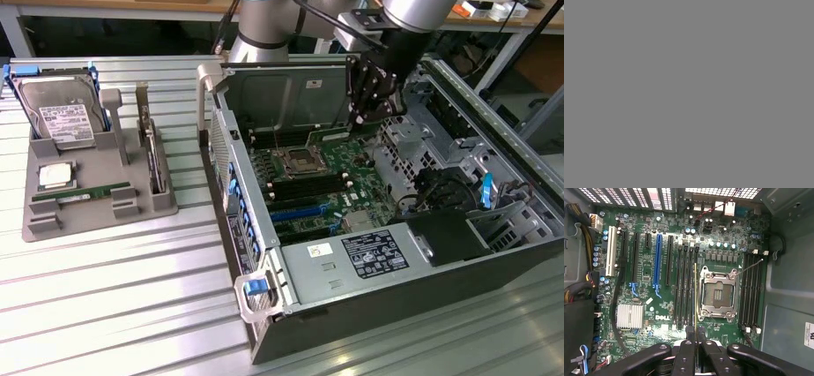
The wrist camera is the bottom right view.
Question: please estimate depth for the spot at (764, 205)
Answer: 26 cm

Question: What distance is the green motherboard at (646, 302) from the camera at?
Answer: 28 cm

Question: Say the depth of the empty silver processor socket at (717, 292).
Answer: 29 cm

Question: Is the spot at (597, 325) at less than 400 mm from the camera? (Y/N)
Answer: Y

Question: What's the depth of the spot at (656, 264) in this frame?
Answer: 28 cm

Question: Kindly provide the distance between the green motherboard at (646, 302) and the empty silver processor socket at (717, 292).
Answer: 13 cm

